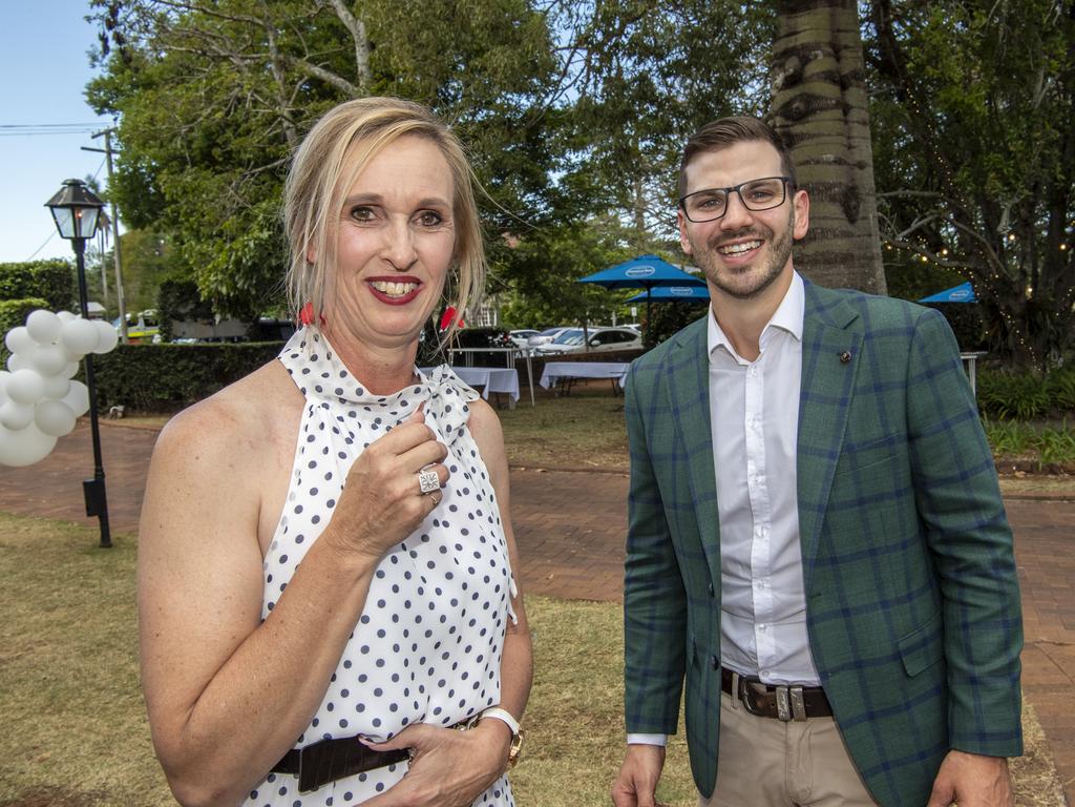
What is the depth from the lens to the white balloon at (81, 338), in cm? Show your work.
Edge pixels: (79, 318), (79, 357)
Actual size across the line of sight: about 28.5 cm
Size in the image = 357 - 318 = 39 px
Focal length: about 910 px
Distance from the camera = focal length * actual size / size in the image = 910 * 28.5 / 39 = 665.0 cm
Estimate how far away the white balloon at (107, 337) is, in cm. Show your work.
Edge pixels: (102, 320), (102, 354)
Actual size across the line of sight: about 25.6 cm
Size in the image = 354 - 320 = 34 px
Distance from the camera = focal length * actual size / size in the image = 910 * 25.6 / 34 = 685.2 cm
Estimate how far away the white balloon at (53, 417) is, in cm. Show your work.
Edge pixels: (34, 419), (76, 418)
Actual size across the line of sight: about 29.2 cm
Size in the image = sqrt((76 - 34)^2 + (419 - 418)^2) = 42 px
Distance from the camera = focal length * actual size / size in the image = 910 * 29.2 / 42 = 632.7 cm
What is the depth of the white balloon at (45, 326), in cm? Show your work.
Edge pixels: (25, 326), (61, 326)
Actual size across the line of sight: about 25.9 cm
Size in the image = 61 - 25 = 36 px
Distance from the camera = focal length * actual size / size in the image = 910 * 25.9 / 36 = 654.7 cm
